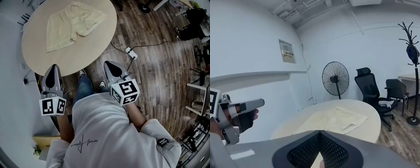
Question: Which is further off, the pants seen at (336, 117) or the table seen at (370, 118)? Tell me briefly.
Answer: The pants is further.

Question: depth from camera for the standing fan seen at (335, 78)
Tell me briefly.
Answer: Roughly 1.67 m from the viewpoint.

Question: For this image, is the office chair seen at (375, 89) less than 0.6 m away from the camera? (Y/N)
Answer: N

Question: Estimate the camera's range to the spot at pixel (313, 39). Tell me briefly.
Answer: It's 2.14 m away.

Question: The spot at pixel (384, 99) further away than the spot at pixel (374, 64)? (Y/N)
Answer: N

Question: What's the depth of the spot at pixel (296, 47) in this frame? Tell me briefly.
Answer: 2.04 m.

Question: Depth to the spot at pixel (328, 51), please. Tell me briefly.
Answer: I'd say 2.01 m.

